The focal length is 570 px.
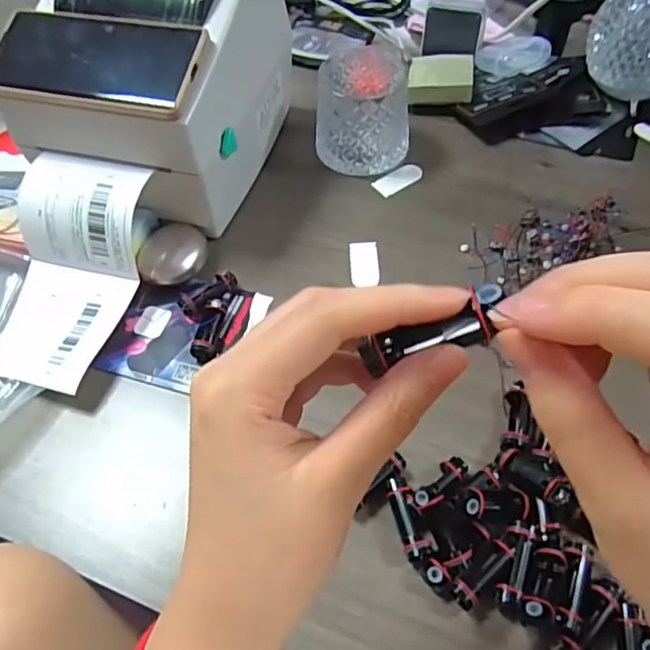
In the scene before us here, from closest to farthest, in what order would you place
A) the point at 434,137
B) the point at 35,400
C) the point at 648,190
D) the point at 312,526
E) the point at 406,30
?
1. the point at 312,526
2. the point at 35,400
3. the point at 648,190
4. the point at 434,137
5. the point at 406,30

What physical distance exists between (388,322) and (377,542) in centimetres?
23.2

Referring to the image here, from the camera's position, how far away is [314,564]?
17.3 cm

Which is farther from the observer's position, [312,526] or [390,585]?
[390,585]

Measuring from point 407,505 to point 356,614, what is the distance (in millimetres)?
68

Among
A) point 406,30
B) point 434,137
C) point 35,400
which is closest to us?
point 35,400

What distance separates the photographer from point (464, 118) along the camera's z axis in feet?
1.87

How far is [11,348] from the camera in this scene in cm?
44.3

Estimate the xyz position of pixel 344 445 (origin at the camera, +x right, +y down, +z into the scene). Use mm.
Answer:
(6, 36, 173)

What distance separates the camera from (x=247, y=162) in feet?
1.67

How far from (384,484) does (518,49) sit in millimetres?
502

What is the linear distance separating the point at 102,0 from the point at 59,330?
25.7cm

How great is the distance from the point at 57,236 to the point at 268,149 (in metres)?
0.21

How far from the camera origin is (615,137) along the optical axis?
0.56m

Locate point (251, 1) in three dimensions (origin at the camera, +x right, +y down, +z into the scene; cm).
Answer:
(-5.8, -25.5, 45.2)

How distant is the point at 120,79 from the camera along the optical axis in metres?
0.41

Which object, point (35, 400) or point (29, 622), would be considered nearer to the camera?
point (29, 622)

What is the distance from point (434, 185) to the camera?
533 mm

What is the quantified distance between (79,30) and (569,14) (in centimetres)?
49.4

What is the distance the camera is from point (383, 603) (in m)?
0.34

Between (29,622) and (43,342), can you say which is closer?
(29,622)

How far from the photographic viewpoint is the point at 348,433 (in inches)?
6.85

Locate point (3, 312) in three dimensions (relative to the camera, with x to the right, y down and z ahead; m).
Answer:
(-0.259, -0.010, 0.463)
